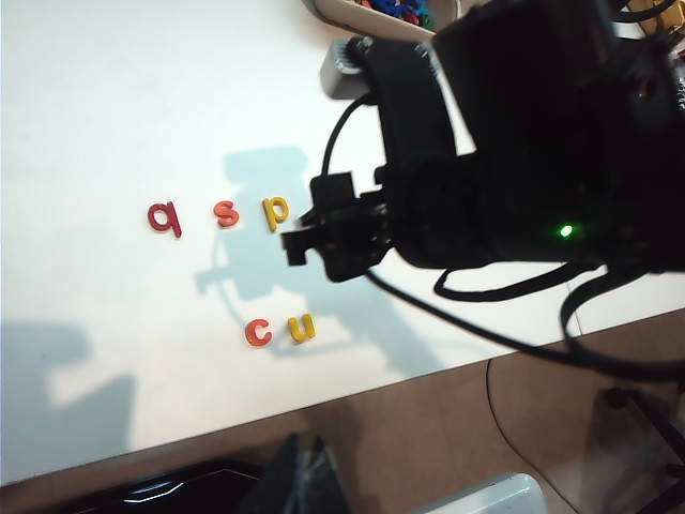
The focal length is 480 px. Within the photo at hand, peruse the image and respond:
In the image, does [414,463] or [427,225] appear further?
[414,463]

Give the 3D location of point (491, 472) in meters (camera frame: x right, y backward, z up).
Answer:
(0.392, -1.369, -0.601)

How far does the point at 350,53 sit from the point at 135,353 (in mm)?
284

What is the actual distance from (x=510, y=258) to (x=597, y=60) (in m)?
0.085

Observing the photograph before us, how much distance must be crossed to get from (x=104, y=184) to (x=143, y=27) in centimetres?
16.3

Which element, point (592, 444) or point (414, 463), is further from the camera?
point (592, 444)

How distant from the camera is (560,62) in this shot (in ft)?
0.507

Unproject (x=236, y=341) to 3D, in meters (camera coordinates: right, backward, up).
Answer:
(-0.101, -0.424, -0.072)

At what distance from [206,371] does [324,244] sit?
0.713 feet

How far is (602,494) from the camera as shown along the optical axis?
5.025 ft

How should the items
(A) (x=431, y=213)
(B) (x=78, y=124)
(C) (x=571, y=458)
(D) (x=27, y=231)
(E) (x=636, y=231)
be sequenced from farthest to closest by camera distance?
1. (C) (x=571, y=458)
2. (B) (x=78, y=124)
3. (D) (x=27, y=231)
4. (A) (x=431, y=213)
5. (E) (x=636, y=231)

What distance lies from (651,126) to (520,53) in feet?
0.159

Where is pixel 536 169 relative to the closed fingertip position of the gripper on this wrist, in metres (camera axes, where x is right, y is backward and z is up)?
(0.076, -0.080, 0.070)

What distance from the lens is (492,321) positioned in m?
0.554

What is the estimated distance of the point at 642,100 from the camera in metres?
0.156

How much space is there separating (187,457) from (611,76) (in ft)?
3.602

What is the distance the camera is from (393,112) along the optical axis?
0.833 ft

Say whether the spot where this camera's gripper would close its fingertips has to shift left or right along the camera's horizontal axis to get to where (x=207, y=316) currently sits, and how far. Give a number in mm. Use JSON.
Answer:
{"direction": "left", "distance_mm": 115}

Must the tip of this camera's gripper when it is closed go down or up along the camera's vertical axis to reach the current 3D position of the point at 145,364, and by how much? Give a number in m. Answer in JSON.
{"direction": "down", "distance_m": 0.047}

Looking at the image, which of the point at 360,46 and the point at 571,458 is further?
the point at 571,458

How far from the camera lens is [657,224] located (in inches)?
6.15

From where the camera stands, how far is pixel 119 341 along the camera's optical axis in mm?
386

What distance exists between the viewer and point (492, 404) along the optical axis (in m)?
1.426

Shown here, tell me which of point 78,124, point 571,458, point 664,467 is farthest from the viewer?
point 664,467

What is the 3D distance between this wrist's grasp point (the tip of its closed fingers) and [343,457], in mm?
1185

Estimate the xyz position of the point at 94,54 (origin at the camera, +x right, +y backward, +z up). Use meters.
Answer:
(-0.228, -0.433, 0.181)

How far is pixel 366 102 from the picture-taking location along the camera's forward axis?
0.891 ft
